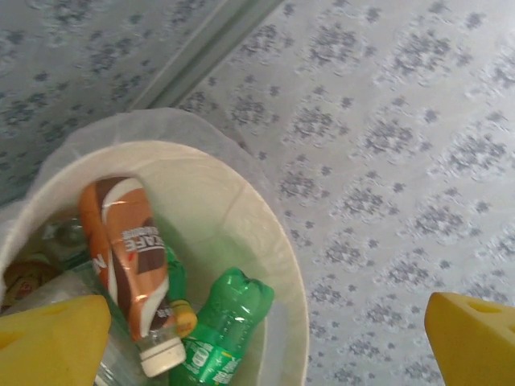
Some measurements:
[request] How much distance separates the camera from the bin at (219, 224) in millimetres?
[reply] Estimated at 376 mm.
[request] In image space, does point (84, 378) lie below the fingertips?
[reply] Yes.
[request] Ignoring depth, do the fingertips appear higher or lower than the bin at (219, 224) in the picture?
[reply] In the picture, the fingertips appear lower than the bin at (219, 224).
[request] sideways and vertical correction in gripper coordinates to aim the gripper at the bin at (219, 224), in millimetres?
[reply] It's 54 mm left and 124 mm down.
